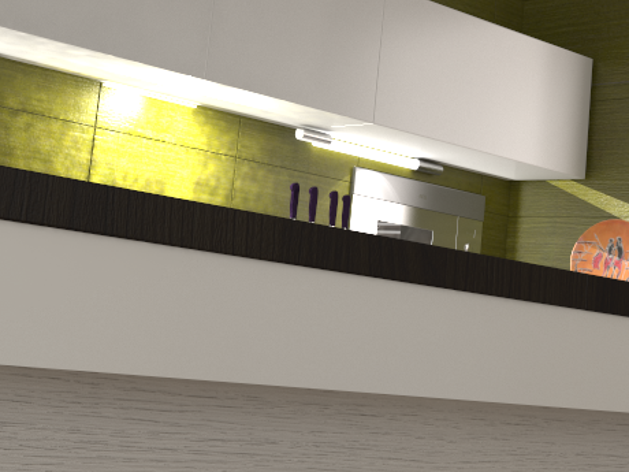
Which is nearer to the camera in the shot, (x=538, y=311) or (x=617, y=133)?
(x=538, y=311)

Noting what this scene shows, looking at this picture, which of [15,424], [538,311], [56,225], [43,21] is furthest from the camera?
[43,21]

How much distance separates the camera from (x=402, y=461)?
74.3 inches

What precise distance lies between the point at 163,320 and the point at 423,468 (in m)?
0.72

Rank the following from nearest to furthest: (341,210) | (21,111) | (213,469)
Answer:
(213,469)
(21,111)
(341,210)

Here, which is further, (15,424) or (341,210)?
(341,210)

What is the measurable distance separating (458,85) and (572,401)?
2.21 m

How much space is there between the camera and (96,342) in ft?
4.17

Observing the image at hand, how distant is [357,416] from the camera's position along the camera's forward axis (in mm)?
1821

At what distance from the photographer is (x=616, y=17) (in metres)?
4.37

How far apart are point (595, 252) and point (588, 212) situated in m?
1.62

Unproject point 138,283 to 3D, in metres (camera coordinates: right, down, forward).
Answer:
(-0.19, 0.05, 1.30)

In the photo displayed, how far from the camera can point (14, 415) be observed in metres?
1.43

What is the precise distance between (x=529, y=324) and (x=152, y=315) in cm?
65

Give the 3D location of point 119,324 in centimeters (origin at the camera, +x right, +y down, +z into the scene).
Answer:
(-21, 9, 129)

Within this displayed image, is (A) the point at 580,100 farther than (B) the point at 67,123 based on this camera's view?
Yes

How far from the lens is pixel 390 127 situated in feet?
12.2

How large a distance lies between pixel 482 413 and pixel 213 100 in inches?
68.9

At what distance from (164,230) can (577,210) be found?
327cm

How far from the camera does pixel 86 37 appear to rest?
2.97 metres

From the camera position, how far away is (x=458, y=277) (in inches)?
64.9

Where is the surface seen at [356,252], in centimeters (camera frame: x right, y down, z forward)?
(5, 2, 152)

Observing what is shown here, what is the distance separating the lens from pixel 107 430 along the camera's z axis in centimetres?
152
